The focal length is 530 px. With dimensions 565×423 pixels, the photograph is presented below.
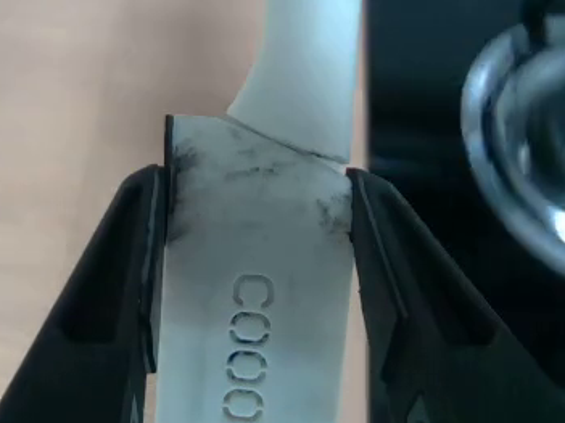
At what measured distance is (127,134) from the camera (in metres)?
0.40

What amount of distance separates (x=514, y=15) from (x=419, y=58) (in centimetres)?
10.0

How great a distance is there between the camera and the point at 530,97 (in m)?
0.44

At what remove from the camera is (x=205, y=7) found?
45.3 cm

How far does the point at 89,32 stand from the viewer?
1.406 ft

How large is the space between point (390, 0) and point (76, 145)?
299mm

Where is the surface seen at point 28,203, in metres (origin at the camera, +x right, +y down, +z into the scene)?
(-0.186, -0.006, 0.364)

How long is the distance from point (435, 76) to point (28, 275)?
356 millimetres

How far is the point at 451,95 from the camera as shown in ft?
1.46

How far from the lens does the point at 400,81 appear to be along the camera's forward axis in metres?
0.45

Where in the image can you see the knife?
(253,232)

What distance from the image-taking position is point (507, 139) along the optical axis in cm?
42.9

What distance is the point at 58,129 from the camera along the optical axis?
0.39 meters

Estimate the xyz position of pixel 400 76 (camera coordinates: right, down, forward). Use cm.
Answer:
(9.6, -11.3, 44.8)
